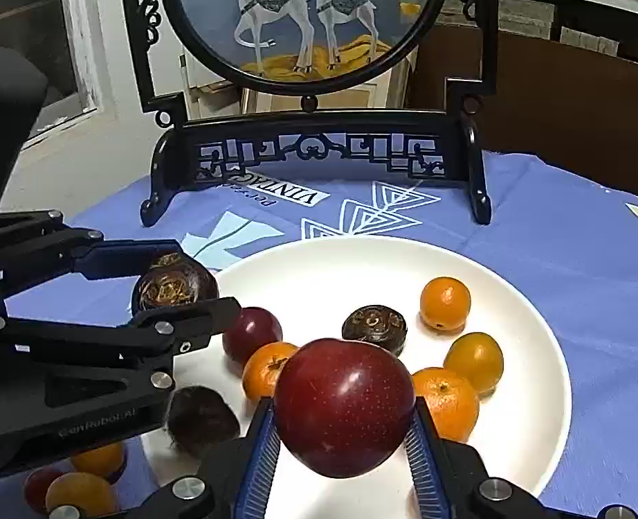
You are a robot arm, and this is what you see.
Q: Say the depth of the white plate at <540, 384>.
Options: 12.1 inches | 8.6 inches
A: 8.6 inches
Q: distance the red plum at <345, 409> and the white plate at <540, 384>
Options: 3.8 inches | 13.3 inches | 7.1 inches | 2.0 inches
A: 7.1 inches
Q: Tell me whether the red plum at <345, 409> is closer to the camera than the surface at <511, 370>.
Options: Yes | No
A: Yes
Q: What's the range from the camera to the surface at <522, 346>?
Options: 15.5 inches | 9.8 inches
A: 9.8 inches
